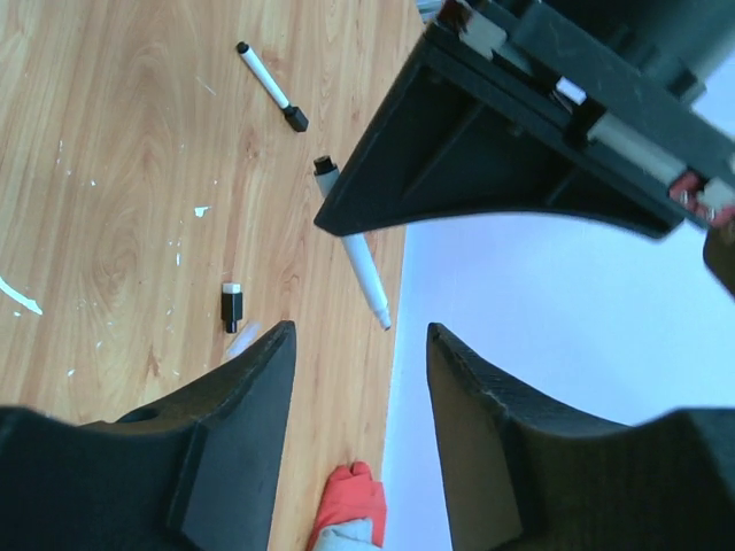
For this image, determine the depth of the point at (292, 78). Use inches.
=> ~17.2 inches
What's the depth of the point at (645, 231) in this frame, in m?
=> ~0.141 meters
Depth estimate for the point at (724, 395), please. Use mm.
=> ~602 millimeters
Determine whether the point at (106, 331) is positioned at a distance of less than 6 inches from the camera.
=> no
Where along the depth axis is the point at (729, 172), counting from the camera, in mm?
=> ~118 millimeters
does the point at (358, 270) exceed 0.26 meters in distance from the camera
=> no
